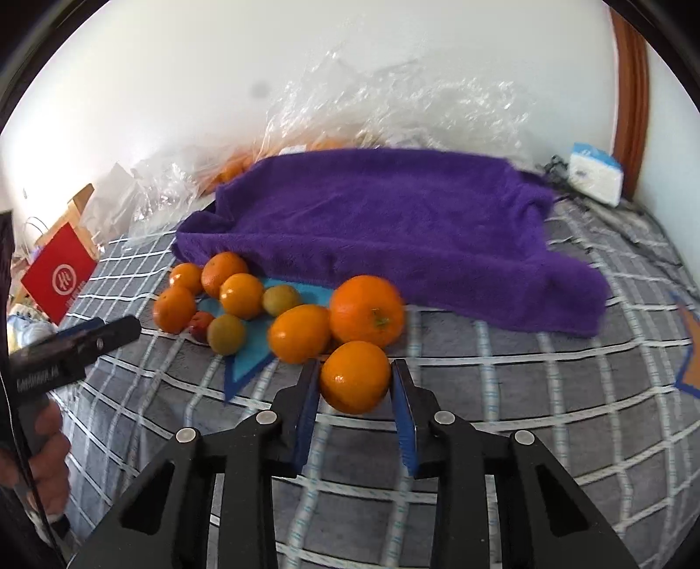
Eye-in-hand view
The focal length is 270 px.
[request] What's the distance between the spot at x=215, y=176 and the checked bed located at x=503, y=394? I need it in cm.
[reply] 46.2
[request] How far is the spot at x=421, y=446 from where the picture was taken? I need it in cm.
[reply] 6.7
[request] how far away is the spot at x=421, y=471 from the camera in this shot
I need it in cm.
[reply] 6.2
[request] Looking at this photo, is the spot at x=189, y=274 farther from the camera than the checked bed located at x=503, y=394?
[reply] yes
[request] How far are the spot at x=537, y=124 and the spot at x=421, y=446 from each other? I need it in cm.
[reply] 53.0
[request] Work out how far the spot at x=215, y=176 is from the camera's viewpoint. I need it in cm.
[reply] 36.4
